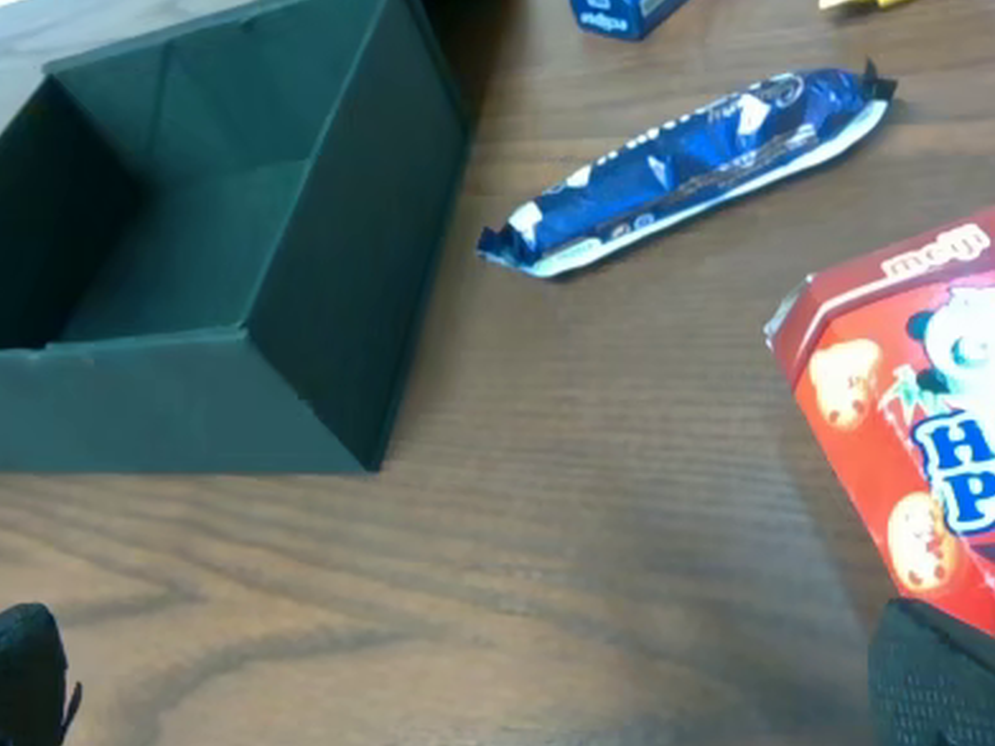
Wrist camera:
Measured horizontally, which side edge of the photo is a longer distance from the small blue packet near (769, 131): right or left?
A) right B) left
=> B) left
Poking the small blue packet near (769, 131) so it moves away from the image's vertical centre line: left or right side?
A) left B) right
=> A) left
